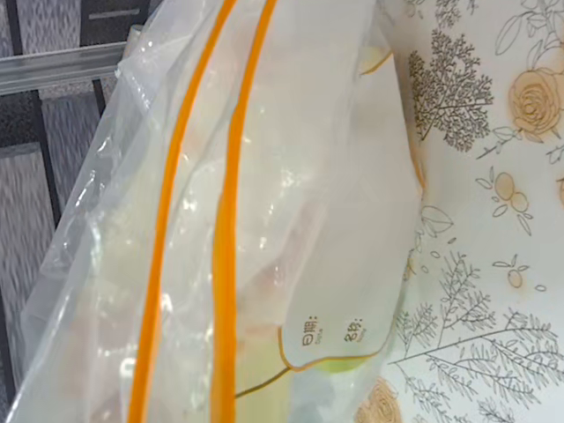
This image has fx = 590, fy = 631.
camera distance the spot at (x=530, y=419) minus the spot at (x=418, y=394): -84 mm
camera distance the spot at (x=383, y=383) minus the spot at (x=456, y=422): 65 mm
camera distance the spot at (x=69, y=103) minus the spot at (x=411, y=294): 432 mm
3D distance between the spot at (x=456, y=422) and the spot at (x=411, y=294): 69 mm
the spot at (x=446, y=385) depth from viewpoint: 375 mm
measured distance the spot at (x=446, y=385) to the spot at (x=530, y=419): 61 mm
